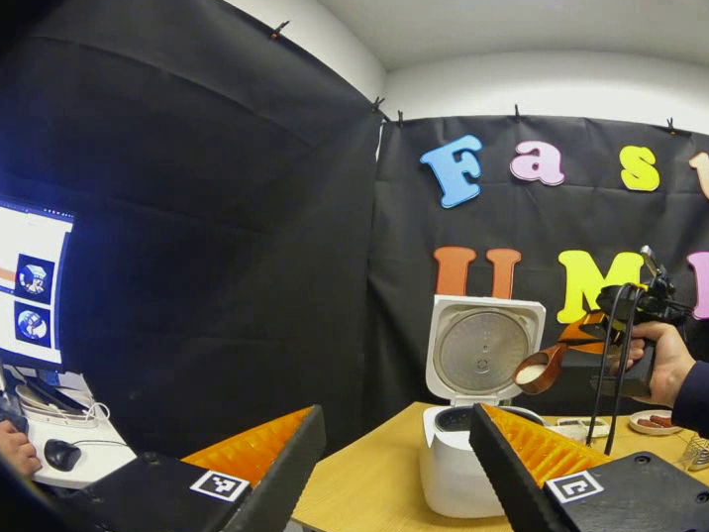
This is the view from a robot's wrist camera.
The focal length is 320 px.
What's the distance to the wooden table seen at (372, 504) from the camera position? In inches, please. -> 14.3 inches
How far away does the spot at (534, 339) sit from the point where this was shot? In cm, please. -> 52.1 centimeters
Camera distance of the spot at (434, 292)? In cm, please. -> 112.6 centimeters
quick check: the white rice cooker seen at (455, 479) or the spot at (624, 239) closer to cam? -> The white rice cooker seen at (455, 479)
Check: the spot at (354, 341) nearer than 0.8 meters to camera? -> No
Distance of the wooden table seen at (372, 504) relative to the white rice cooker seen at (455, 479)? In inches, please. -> 7.1 inches
